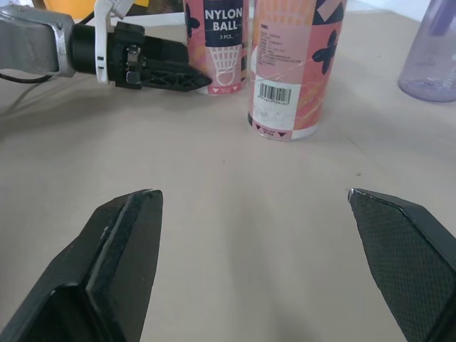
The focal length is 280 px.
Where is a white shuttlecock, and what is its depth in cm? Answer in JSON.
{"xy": [225, 57], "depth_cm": 28.1}
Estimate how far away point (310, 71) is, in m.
0.209
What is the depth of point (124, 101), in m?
0.299
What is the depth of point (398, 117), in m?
0.281
